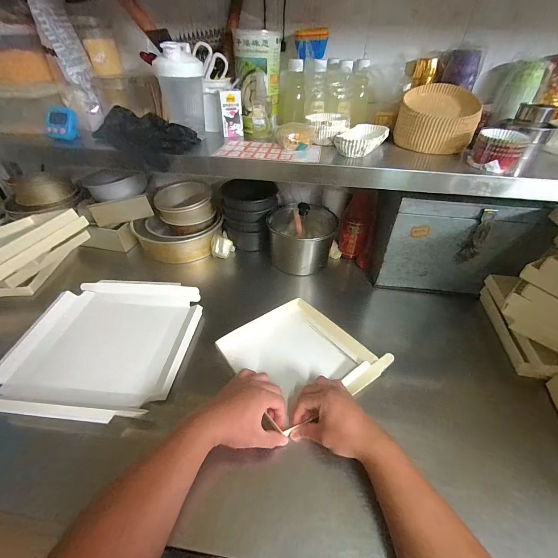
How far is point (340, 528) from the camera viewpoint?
0.38 m

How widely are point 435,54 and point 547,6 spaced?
0.20 m

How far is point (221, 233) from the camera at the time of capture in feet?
2.77

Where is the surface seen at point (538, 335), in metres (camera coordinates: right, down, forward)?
(0.459, 0.101, 0.498)

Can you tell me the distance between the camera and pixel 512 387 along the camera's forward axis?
533mm

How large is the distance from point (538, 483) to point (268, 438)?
1.312 feet

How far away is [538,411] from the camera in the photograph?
49.4cm

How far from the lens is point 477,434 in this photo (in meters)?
0.46

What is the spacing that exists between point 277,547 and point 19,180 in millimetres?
1142

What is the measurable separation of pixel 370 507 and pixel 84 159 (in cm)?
121.8

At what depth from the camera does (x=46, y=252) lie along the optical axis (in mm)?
635

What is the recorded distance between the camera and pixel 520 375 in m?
0.55

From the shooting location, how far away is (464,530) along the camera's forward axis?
333mm

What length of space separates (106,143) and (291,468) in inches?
28.02

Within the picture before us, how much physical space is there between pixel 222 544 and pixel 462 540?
293 mm

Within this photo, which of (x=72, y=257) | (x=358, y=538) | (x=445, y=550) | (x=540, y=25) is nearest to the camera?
(x=445, y=550)

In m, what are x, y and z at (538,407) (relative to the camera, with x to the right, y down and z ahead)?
(0.459, 0.228, 0.499)

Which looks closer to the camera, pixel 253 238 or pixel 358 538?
pixel 358 538

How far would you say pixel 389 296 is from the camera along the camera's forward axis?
2.506 feet

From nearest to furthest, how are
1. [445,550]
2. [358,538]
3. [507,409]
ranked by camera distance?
[445,550] < [358,538] < [507,409]

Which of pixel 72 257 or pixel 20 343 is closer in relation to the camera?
pixel 20 343

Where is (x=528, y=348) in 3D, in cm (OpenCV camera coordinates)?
(45.5, 12.7, 51.3)

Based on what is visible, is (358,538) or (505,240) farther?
(505,240)
